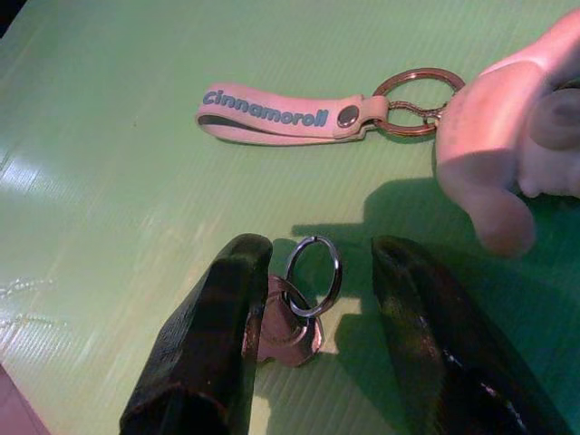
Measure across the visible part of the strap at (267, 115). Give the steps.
True size: about 6.3 cm
Edges: (199, 110), (370, 124)
Size in the image = sqrt((370 - 199)^2 + (124 - 110)^2) = 172 px
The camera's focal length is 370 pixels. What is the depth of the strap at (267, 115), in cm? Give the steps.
Depth = focal length * true size / size in the image = 370 * 6.3 / 172 = 13.6 cm
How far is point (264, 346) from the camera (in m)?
0.11
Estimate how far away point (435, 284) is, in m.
0.07
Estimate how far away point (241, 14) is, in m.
0.18
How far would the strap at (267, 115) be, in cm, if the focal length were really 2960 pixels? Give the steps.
Depth = focal length * true size / size in the image = 2960 * 6.3 / 172 = 108.4 cm
